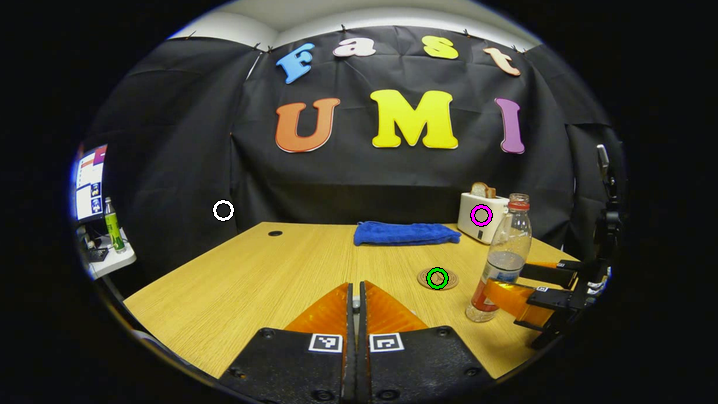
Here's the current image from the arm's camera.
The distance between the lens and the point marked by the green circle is 328 mm.
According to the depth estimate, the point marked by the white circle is 698 mm from the camera.
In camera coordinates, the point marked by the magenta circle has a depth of 484 mm.
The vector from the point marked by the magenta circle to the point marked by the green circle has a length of 298 mm.
